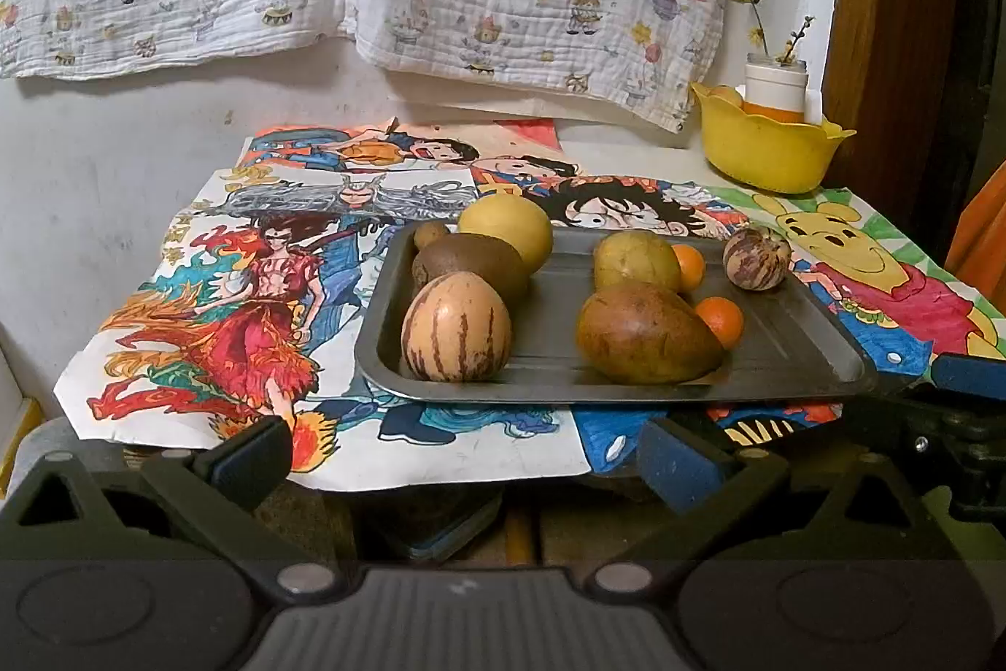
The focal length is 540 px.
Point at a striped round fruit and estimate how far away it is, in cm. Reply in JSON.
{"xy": [457, 328], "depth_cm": 24.0}
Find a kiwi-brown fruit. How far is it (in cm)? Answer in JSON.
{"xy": [486, 255], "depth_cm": 30.0}
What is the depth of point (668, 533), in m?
0.069
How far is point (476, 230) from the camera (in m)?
0.339
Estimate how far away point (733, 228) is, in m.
0.464
